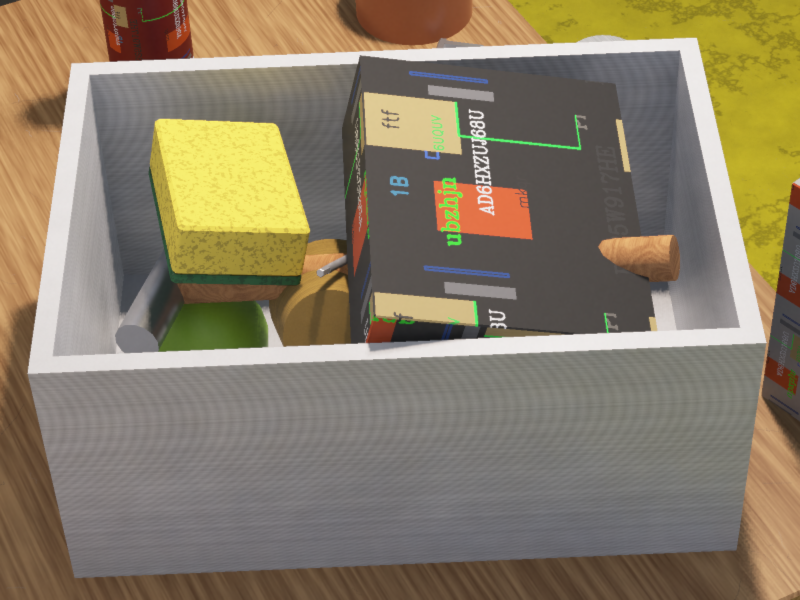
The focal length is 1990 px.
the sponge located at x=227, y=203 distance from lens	111.6 cm
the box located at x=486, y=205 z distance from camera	108.6 cm
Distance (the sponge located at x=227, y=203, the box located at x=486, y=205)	14.7 cm
